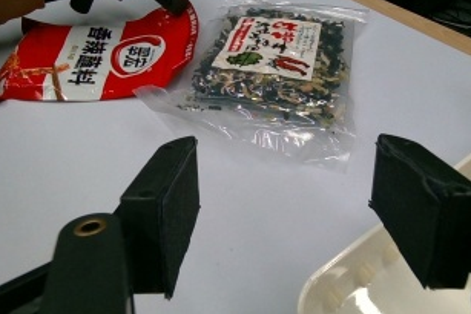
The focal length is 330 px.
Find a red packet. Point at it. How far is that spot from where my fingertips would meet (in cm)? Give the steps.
Where the fingertips would meet: at (285, 155), depth ≈ 11.2 cm
Red packet: at (72, 63), depth ≈ 36.7 cm
Ahead = object depth − fingertip depth = 36.7 − 11.2 = 25.5 cm
Right of the fingertips ≈ -21.5 cm
Down from the fingertips ≈ -8.7 cm
Straight-line distance = √(ahead² + right² + down²) = √(25.5² + (-21.5)² + (-8.7)²) = 34.5 cm
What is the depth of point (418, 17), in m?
0.482
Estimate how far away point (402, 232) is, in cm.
8.2
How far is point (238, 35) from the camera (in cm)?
37.6
